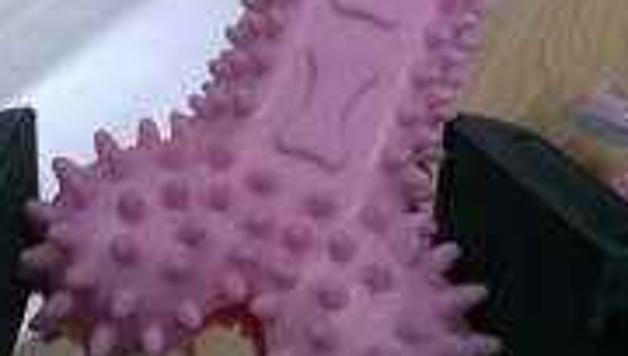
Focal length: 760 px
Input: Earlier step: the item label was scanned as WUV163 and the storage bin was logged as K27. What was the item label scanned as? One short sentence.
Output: The item label was scanned as WUV163.
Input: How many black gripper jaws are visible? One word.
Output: Two
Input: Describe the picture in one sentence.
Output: A pink, spiky, bone-shaped rubber toy is seen up close between two black gripper jaws, with a wood-grain surface behind it.
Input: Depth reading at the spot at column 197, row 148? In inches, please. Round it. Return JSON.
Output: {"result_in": 3}
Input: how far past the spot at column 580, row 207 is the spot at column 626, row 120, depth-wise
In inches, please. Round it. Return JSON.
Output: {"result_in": 9}
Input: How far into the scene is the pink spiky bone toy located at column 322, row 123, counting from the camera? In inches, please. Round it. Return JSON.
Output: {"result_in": 3}
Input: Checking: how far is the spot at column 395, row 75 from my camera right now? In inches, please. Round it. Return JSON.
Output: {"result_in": 3}
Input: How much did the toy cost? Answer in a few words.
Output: Can't tell from the photo.
